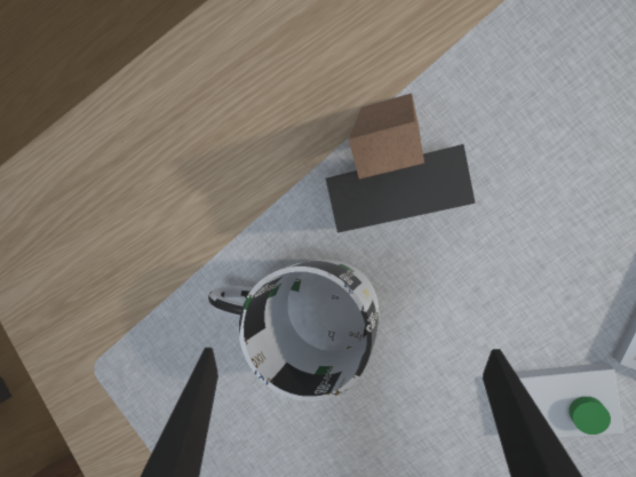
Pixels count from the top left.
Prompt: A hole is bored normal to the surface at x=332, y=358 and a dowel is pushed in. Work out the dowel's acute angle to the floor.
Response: 7 deg

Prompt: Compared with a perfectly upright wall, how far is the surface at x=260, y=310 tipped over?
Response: 2 deg

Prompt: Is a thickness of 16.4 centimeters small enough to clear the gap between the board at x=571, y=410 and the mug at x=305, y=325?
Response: No

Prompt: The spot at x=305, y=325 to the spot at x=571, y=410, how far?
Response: 21.7 centimeters

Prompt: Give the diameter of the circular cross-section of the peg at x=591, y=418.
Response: 2.5 centimeters

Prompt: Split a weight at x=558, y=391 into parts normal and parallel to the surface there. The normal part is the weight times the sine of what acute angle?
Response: 90 deg

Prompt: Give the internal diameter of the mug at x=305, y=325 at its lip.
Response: 8.9 centimeters

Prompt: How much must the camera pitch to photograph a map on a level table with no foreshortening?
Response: 15 deg

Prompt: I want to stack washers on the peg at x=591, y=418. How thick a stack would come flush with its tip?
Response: 1.1 centimeters

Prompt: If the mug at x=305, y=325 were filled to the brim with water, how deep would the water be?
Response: 8.2 centimeters

